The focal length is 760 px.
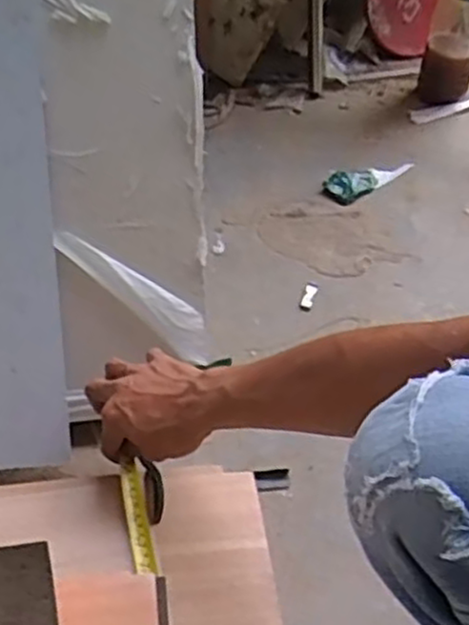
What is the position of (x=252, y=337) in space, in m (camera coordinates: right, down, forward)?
(0.021, 0.033, 0.913)

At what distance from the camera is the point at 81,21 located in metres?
0.726

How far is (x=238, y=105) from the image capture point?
4.136 feet

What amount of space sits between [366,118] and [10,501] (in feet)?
2.939

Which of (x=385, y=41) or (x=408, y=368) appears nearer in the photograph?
(x=408, y=368)

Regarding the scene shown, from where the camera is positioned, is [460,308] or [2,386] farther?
[460,308]

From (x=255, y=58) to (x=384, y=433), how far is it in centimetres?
102.1

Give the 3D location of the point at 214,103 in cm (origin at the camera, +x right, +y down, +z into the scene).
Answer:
(-3.3, -33.1, 124.1)

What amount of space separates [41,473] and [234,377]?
0.285 metres

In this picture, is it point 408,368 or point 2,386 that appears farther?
point 2,386

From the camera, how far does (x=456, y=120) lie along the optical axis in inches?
50.49

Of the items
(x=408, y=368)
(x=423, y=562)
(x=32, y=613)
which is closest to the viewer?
(x=423, y=562)

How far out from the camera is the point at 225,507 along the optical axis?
2.233ft

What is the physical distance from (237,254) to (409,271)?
0.228 m

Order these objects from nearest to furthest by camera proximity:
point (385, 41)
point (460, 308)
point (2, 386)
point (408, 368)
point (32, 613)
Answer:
point (408, 368) < point (32, 613) < point (2, 386) < point (460, 308) < point (385, 41)

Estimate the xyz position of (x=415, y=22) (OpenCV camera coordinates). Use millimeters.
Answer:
(322, -515, 1414)

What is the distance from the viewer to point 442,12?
125.3 centimetres

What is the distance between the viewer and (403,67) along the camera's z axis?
4.448 feet

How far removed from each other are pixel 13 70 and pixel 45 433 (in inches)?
13.87

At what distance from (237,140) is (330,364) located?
2.504 ft

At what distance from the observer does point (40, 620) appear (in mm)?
537

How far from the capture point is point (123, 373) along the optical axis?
0.680 m

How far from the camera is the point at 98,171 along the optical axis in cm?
74.5
